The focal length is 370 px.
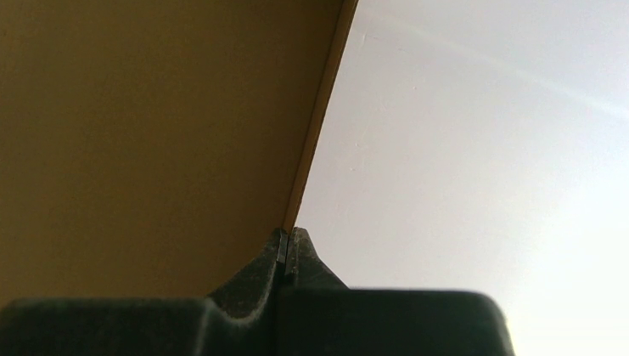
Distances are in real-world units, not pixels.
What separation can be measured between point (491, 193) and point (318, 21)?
0.528 meters

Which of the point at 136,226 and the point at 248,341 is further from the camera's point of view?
the point at 136,226

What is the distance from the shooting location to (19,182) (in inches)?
7.07

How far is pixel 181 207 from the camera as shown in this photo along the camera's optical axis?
0.192m

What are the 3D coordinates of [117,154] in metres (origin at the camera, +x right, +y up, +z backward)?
(-0.101, 0.012, -0.186)

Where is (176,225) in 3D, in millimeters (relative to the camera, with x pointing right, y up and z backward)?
(-73, -25, -192)

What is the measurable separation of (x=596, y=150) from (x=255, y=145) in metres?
0.639

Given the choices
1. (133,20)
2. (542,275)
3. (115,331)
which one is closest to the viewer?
(115,331)

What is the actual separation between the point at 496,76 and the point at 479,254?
29.5 centimetres

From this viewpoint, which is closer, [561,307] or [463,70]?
[463,70]

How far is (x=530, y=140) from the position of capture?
0.606m

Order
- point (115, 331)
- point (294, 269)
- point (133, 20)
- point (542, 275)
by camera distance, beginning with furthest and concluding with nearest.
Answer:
point (542, 275), point (133, 20), point (294, 269), point (115, 331)

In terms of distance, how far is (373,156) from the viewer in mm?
608

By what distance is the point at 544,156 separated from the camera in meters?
0.609

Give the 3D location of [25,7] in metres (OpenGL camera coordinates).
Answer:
(-0.136, 0.080, -0.172)

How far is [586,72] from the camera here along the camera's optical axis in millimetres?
587

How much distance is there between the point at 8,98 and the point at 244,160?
116mm

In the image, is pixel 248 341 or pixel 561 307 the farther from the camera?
pixel 561 307

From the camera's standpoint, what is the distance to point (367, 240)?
62.8 centimetres

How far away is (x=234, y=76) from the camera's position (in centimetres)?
19.0

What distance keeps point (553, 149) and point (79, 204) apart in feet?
2.186

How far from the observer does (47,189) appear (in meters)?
0.183

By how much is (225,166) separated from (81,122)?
7.4 cm
